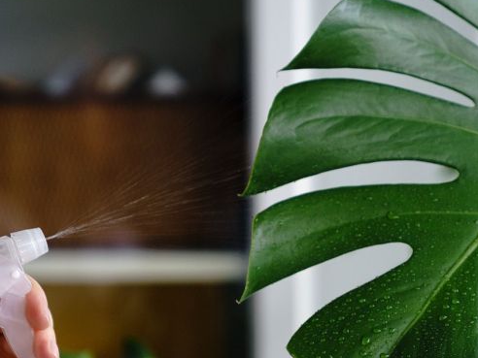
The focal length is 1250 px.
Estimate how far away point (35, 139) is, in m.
1.658
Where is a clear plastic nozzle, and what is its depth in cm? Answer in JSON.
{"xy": [29, 244], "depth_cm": 86.7}
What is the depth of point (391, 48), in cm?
89.8
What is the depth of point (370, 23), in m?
0.894
